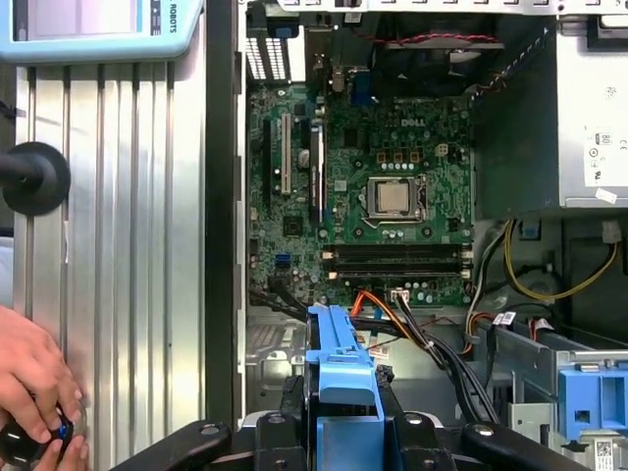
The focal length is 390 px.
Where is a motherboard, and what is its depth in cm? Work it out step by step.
Position in the image: (360, 201)
Endpoints: (356, 291), (363, 99)
Size in pixels = sqrt((363 - 356)^2 + (291 - 99)^2) = 192 px
True size: about 20.8 cm
Depth = focal length * true size / size in pixels = 390 * 20.8 / 192 = 42.2 cm
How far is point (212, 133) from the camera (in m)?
0.270
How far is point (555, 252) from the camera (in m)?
0.434
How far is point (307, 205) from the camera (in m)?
0.423
